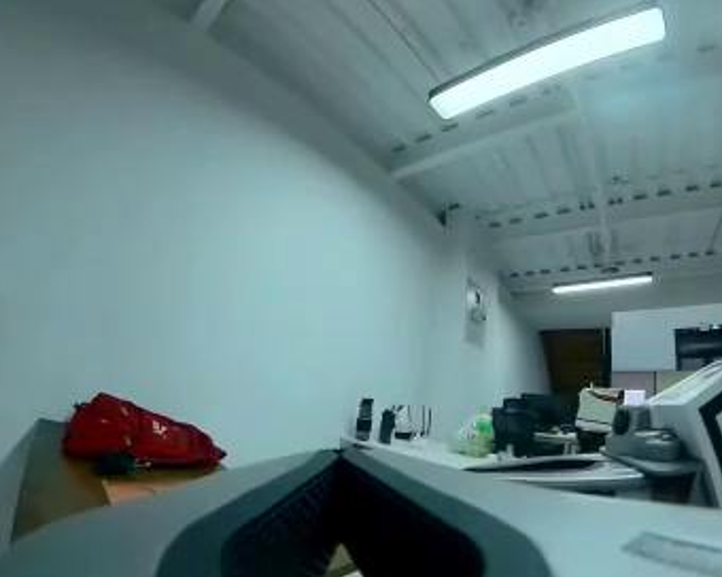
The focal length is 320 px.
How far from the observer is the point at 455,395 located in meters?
2.451

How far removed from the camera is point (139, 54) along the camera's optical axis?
3.555ft

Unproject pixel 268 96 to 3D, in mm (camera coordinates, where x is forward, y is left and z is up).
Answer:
(1638, 506, 1109)

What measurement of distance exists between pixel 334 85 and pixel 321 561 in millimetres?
2266

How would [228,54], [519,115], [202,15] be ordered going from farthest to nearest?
[519,115], [228,54], [202,15]

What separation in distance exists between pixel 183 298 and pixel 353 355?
41.99 inches

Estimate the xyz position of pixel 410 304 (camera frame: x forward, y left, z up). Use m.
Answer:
(2.469, -0.386, -0.122)

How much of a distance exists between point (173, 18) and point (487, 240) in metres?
3.270

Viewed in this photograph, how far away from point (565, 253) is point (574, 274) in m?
0.586

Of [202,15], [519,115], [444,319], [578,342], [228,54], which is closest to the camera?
[202,15]

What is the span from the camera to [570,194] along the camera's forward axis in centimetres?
259.5

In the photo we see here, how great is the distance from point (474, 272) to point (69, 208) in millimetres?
2971

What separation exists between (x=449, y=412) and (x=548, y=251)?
246.7 cm

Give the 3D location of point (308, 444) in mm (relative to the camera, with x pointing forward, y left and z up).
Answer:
(1608, 271, -849)

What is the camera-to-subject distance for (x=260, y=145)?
1564 mm

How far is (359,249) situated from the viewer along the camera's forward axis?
2.076 meters

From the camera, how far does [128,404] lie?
86.2 cm

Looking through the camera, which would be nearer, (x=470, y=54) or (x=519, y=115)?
(x=470, y=54)

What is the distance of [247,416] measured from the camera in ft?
4.458

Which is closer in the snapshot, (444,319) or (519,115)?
(519,115)

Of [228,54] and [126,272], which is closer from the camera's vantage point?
[126,272]

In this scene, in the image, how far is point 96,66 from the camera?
946mm

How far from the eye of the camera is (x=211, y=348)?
127.3 centimetres
